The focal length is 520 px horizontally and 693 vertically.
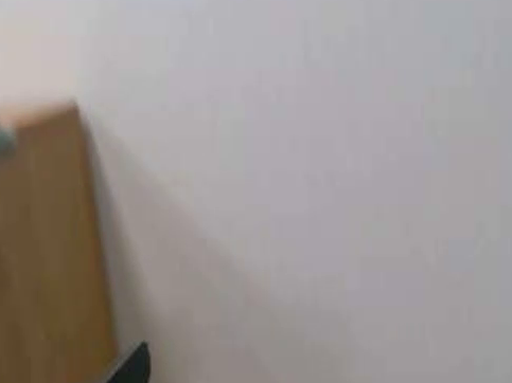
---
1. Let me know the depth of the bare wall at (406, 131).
610 mm
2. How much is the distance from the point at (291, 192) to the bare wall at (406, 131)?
150 mm
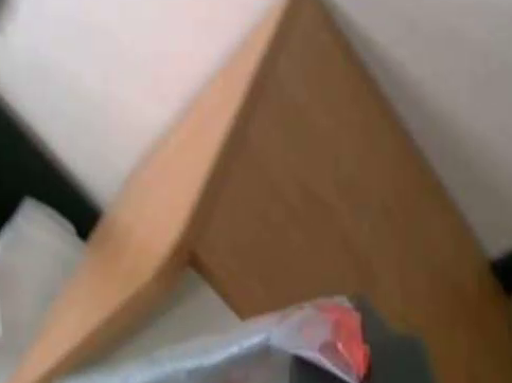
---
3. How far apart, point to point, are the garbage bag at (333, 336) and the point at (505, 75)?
507 mm
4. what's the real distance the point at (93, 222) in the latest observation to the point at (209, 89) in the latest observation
331 mm
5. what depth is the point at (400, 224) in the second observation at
536 mm
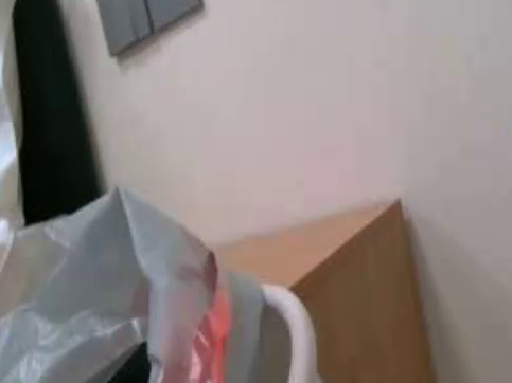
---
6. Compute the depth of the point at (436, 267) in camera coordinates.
570 mm
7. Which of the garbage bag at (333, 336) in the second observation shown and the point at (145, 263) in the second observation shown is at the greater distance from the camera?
the point at (145, 263) in the second observation shown
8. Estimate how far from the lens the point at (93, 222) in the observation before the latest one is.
865 mm
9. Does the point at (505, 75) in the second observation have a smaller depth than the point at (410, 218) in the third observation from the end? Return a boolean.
true
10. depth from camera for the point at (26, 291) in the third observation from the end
517 mm
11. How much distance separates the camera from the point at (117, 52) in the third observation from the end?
641 mm
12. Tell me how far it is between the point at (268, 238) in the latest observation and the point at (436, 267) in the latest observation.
203 mm
